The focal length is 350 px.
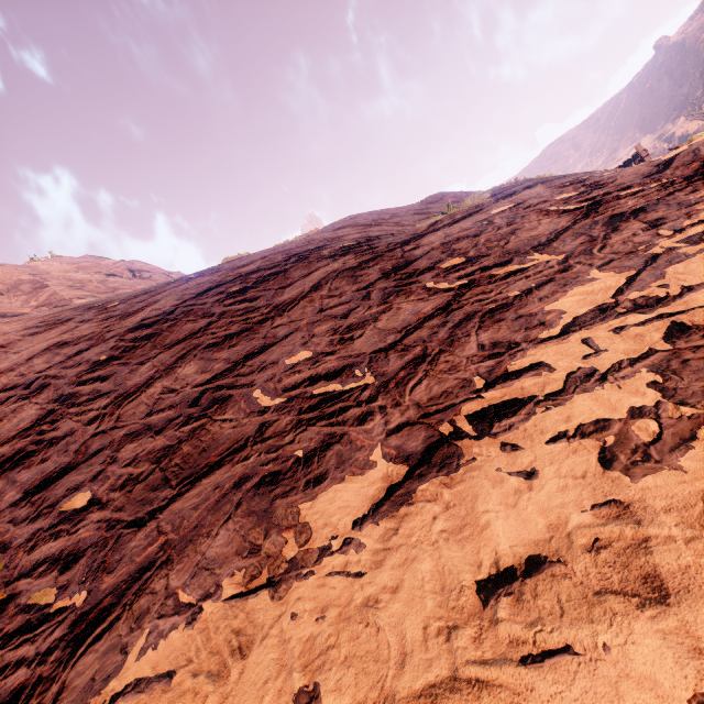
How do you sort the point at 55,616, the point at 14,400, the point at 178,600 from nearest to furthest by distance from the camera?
1. the point at 178,600
2. the point at 55,616
3. the point at 14,400

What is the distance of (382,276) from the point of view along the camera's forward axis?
631cm

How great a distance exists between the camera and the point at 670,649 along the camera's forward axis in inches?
41.7

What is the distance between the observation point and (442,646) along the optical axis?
1396 mm

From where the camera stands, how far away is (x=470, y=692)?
3.99ft

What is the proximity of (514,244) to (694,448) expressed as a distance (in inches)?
182

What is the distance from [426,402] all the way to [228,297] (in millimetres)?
6076

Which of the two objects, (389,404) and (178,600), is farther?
(389,404)

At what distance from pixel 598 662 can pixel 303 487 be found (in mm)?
2053

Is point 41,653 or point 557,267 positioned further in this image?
point 557,267

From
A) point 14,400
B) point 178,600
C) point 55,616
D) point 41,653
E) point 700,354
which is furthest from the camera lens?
point 14,400

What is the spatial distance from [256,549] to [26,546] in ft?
10.1

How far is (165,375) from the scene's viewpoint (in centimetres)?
584

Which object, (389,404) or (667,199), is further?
(667,199)

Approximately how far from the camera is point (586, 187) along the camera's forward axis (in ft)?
22.3

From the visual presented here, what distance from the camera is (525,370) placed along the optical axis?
2.83 m

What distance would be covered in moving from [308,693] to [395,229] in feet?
36.9

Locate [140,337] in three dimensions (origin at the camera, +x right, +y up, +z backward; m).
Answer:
(-4.48, 0.31, -7.45)

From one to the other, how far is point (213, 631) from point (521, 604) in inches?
64.7

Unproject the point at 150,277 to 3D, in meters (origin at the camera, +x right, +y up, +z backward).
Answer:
(-16.21, 5.96, -28.27)

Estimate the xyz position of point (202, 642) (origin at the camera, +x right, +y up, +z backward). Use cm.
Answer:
(-83, -161, -195)

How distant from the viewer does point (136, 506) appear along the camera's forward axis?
352 centimetres

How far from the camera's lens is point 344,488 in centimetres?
260
